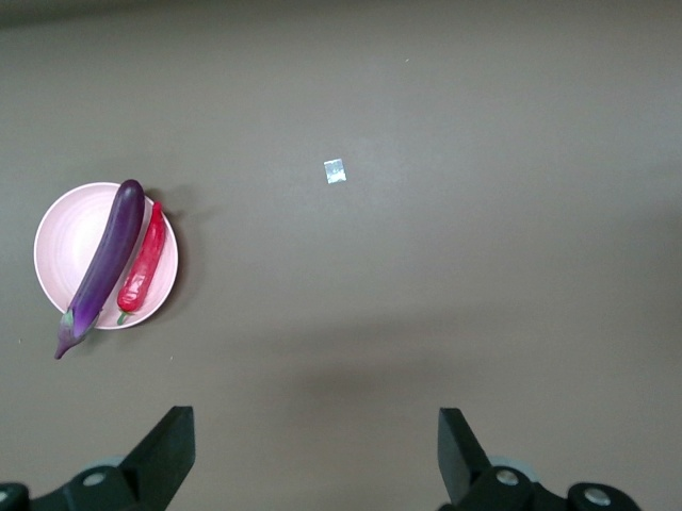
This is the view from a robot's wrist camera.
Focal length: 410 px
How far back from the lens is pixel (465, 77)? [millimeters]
542
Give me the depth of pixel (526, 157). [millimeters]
545
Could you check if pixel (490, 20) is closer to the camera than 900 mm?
yes
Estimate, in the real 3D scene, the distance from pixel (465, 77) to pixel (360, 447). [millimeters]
524
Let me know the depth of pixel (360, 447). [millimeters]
577
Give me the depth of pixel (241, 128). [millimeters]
557
